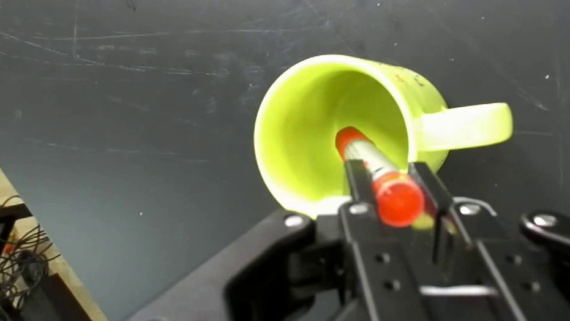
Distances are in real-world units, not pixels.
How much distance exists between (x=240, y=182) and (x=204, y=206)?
46 millimetres

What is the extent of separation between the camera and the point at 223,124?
37.0cm

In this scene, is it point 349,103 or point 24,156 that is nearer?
point 349,103

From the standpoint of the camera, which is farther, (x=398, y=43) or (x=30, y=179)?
(x=30, y=179)

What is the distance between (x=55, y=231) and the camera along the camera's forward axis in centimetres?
50.8

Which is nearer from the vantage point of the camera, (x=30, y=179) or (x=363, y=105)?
(x=363, y=105)

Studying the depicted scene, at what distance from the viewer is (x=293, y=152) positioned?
0.847 ft

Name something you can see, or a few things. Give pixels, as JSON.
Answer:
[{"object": "yellow-green mug", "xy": [429, 94]}, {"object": "marker", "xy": [368, 154]}]

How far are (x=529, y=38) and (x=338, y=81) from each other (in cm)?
11.3

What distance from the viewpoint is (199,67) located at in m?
0.375

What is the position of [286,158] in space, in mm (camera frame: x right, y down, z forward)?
(1, -1, 250)

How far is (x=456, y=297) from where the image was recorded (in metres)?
0.095

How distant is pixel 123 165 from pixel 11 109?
0.184 m

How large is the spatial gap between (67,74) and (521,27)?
1.360 ft

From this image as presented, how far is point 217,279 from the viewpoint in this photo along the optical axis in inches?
3.86

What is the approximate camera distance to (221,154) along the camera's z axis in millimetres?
375

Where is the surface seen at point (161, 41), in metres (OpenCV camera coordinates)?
(-0.107, -0.104, 0.392)

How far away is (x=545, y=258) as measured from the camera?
0.110 meters
